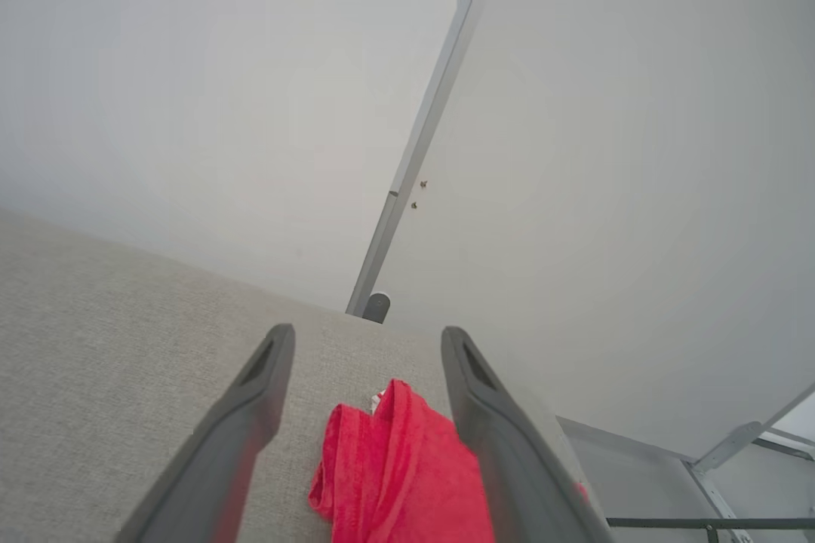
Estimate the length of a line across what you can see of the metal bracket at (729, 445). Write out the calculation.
Real span ≈ 17.7 cm
Edges: (697, 470), (759, 423)
Span in pixels = sqrt((759 - 697)^2 + (470 - 423)^2) = 78 px
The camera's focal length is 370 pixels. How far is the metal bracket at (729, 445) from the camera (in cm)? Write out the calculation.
Distance from the camera = focal length * real span / span in pixels = 370 * 17.7 / 78 = 84.0 cm
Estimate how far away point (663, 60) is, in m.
0.440
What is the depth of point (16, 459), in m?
0.189
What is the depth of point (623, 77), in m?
0.450
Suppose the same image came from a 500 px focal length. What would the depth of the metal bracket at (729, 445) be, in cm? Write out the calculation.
Distance from the camera = focal length * real span / span in pixels = 500 * 17.7 / 78 = 113.5 cm
